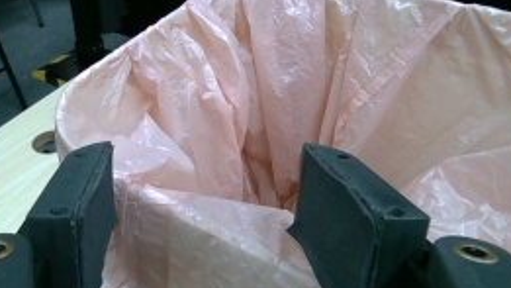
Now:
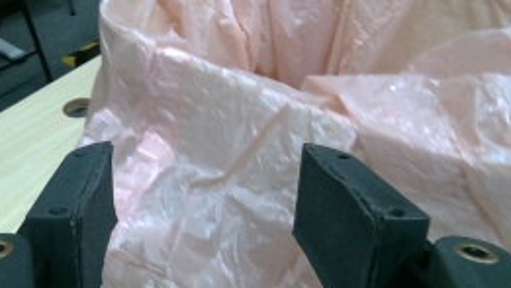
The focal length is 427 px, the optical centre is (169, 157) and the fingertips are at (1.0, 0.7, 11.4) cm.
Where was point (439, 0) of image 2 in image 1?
[445, 57]
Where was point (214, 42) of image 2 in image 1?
[197, 119]
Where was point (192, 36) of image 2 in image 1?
[171, 117]
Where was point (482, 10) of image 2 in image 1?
[495, 70]
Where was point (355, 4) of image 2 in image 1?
[351, 60]
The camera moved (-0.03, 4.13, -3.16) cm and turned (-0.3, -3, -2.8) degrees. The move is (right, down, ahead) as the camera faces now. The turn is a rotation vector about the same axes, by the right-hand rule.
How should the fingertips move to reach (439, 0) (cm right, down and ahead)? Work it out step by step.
In image 1: (445, 57)
Lens distortion: small
Without the rotation = (445, 57) rotated by (0.3, 3, 2.8) degrees = (483, 66)
Shift in y = 66 - 0 = 66 px
Pixels from centre = 66 - 157 = -91 px
Depth = (focal length * move down - pixels from centre * move ahead) / shift = (427 * 4.13 - (-91) * (-3.16)) / 66 = (1763.51 - 287.56) / 66 = 1475.95 / 66 = 22.4 cm
Right of the camera: about 14.4 cm
Down from the camera: about -8.3 cm
Offset = (right, down, depth) - fingertips = (14.4, -8.3, 22.4) - (1.0, 0.7, 11.4) = (13.4, -9.0, 11.0) cm
Would the fingertips close on that exact spot? no
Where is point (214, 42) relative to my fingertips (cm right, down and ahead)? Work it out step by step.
In image 1: (197, 119)
Lens distortion: small
Without the rotation = (197, 119) rotated by (0.3, 3, 2.8) degrees = (221, 119)
Shift in y = 119 - 42 = 77 px
Pixels from centre = 119 - 157 = -38 px
Depth = (focal length * move down - pixels from centre * move ahead) / shift = (427 * 4.13 - (-38) * (-3.16)) / 77 = (1763.51 - 120.08) / 77 = 1643.43 / 77 = 21.3 cm
Right of the camera = (x - centre x) * depth / focal length = (214 - 169) * 21.3 / 427 = 2.2 cm
Down from the camera = (y - centre y) * depth / focal length = (42 - 157) * 21.3 / 427 = -5.7 cm
Offset = (right, down, depth) - fingertips = (2.2, -5.7, 21.3) - (1.0, 0.7, 11.4) = (1.2, -6.4, 9.9) cm
Would the fingertips close on that exact spot? no
